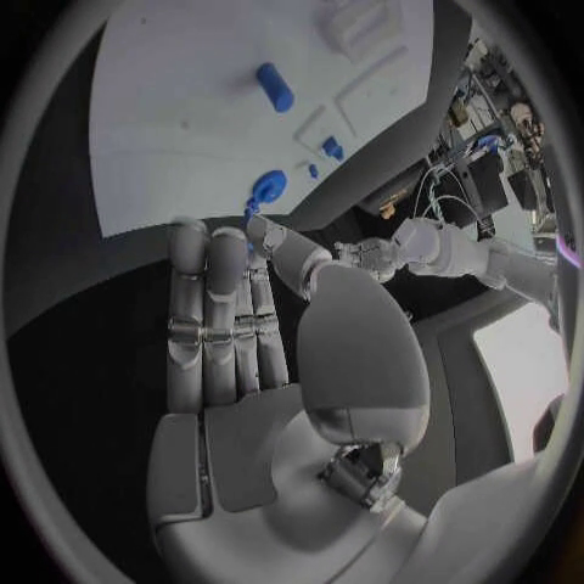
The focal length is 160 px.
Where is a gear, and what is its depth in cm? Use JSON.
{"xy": [269, 185], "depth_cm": 24.4}
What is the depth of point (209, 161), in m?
0.151
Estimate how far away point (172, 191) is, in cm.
15.1
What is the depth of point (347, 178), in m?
0.394
